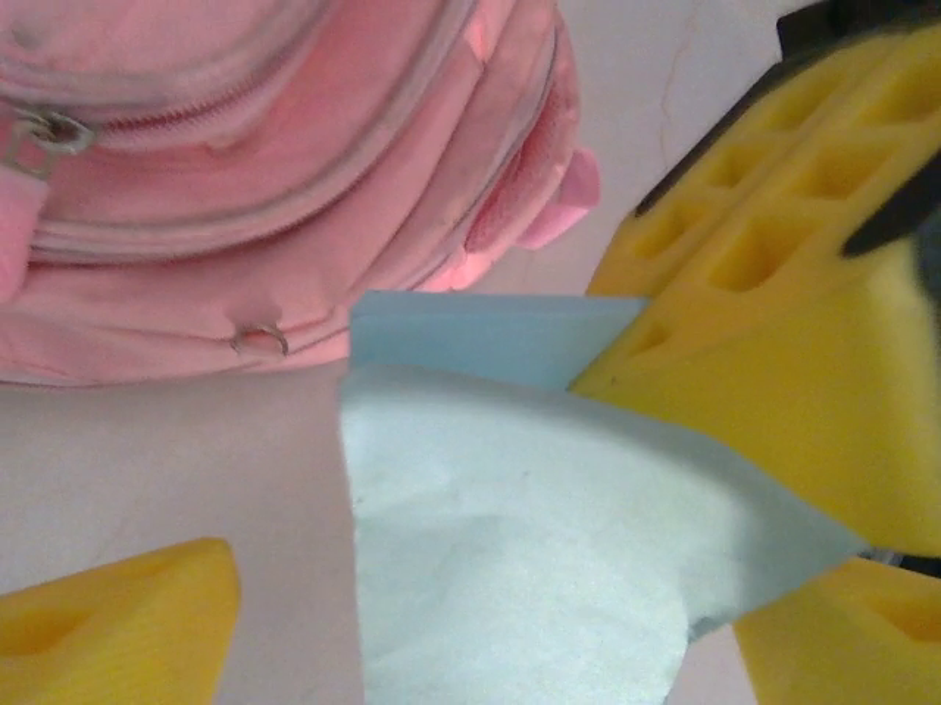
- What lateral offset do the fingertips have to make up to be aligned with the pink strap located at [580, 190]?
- 5.0 cm to the right.
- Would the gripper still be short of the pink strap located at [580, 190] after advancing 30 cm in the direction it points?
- No.
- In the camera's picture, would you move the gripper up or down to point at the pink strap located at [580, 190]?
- Up.
